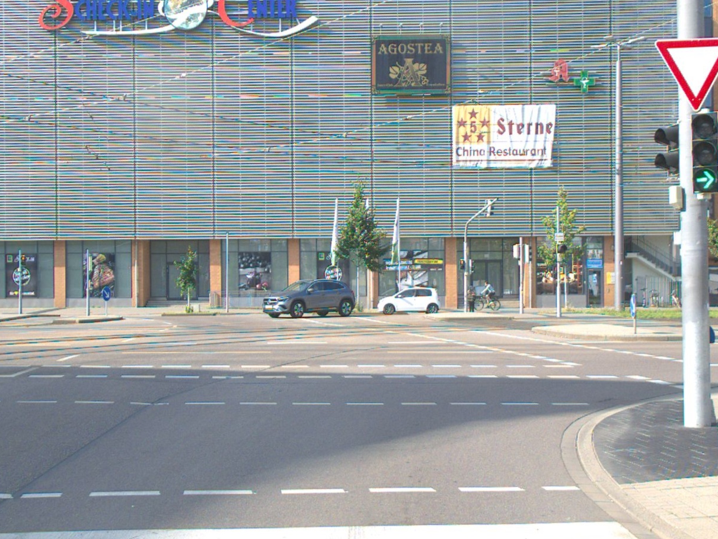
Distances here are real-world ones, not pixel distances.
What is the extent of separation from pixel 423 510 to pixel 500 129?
5990cm

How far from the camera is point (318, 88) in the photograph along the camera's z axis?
65.0 meters

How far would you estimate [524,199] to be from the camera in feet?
213

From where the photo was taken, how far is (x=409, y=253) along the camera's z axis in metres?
65.4

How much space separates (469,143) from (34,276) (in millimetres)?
30976

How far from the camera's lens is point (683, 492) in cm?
703

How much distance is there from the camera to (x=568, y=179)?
213 feet

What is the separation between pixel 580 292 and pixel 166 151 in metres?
29.6

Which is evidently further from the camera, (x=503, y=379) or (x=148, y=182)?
(x=148, y=182)

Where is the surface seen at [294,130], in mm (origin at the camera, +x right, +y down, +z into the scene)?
(-4363, -8925, 64964)

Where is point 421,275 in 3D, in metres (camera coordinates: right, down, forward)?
(4.28, 0.40, 65.39)

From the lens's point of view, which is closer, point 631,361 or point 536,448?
point 536,448

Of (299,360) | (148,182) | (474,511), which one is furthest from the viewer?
(148,182)

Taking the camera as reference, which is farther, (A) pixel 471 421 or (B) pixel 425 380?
(B) pixel 425 380

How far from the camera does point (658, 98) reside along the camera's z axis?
220ft

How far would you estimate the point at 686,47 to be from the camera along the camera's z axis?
1032 cm

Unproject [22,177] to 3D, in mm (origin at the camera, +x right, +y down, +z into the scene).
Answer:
(-22890, -5944, 64770)

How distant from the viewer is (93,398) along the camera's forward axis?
1217cm

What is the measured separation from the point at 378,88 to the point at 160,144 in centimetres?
1523

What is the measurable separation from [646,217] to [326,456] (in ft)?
196

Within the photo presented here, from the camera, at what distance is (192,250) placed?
5562 centimetres

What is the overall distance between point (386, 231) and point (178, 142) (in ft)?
57.7

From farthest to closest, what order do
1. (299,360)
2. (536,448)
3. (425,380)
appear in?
(299,360) → (425,380) → (536,448)
